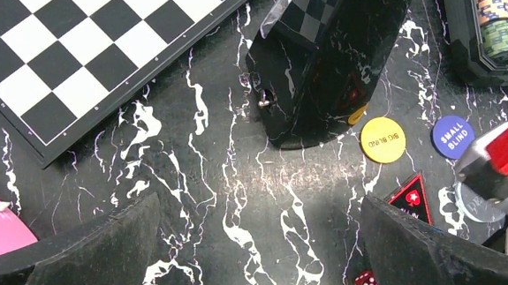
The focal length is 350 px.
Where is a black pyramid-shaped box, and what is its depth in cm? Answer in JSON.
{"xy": [324, 41], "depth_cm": 20.3}
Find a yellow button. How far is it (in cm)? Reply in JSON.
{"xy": [382, 138], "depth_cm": 35.5}
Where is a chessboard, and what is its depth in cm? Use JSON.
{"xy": [82, 30], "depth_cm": 32.2}
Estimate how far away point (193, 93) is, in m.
0.35
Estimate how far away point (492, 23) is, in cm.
34.8
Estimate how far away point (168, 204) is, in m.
0.32
